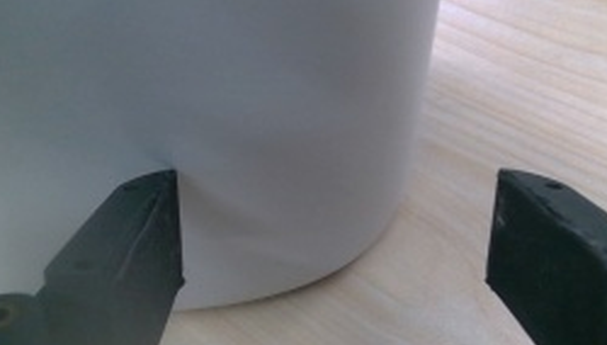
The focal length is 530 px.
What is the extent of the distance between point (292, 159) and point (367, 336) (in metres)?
0.07

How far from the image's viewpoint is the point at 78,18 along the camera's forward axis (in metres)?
0.10

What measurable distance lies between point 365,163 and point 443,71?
0.330 ft

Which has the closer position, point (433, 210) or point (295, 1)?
point (295, 1)

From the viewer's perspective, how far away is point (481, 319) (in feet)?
0.52

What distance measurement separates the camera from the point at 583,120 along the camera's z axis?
0.653 ft

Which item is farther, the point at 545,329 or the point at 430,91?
the point at 430,91

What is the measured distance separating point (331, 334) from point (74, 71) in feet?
0.34

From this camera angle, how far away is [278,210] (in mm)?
133

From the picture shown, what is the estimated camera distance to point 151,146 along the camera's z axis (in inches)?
4.04

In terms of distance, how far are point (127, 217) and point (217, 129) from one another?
0.087 feet

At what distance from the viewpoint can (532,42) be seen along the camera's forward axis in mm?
227

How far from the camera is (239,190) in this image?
0.12m

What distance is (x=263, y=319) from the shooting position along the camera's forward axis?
0.534 ft

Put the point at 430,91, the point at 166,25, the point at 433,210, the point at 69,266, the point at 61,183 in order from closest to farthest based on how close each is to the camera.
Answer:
the point at 69,266 → the point at 166,25 → the point at 61,183 → the point at 433,210 → the point at 430,91

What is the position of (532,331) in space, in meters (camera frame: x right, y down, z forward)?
(0.038, 0.027, 0.089)

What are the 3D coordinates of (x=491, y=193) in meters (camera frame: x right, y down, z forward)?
(0.065, 0.007, 0.183)

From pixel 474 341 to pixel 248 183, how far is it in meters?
0.08

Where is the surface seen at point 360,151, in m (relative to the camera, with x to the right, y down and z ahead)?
(0.014, -0.005, 0.132)

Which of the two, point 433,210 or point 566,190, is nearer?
point 566,190

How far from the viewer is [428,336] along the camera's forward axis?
15.5 cm

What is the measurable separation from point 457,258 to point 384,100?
7.1 cm

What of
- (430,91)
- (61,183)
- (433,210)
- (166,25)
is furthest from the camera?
(430,91)
